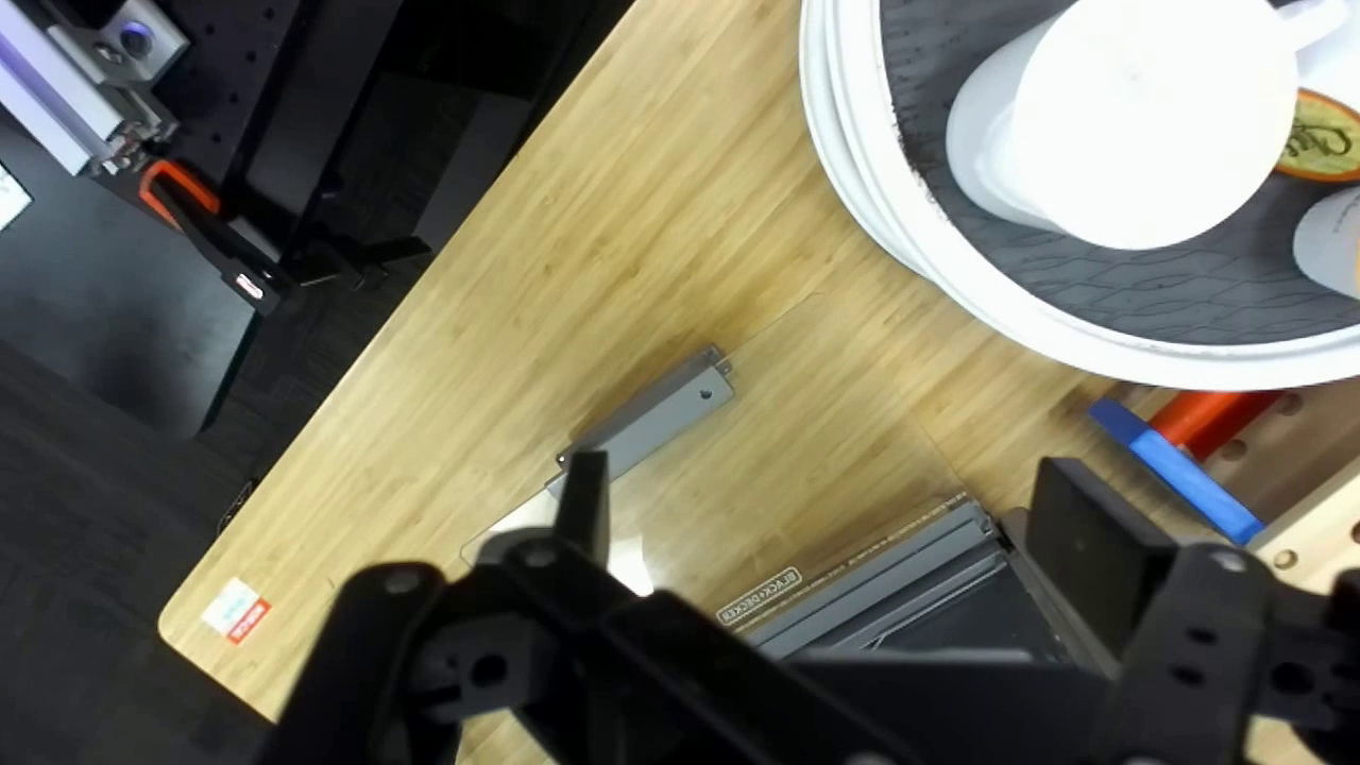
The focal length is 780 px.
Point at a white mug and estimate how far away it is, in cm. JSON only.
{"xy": [1154, 122], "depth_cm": 21.3}
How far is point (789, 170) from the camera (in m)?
0.468
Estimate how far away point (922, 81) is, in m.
0.290
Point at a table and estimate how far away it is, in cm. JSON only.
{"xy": [723, 213], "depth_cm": 48.0}
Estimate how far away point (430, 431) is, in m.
0.539
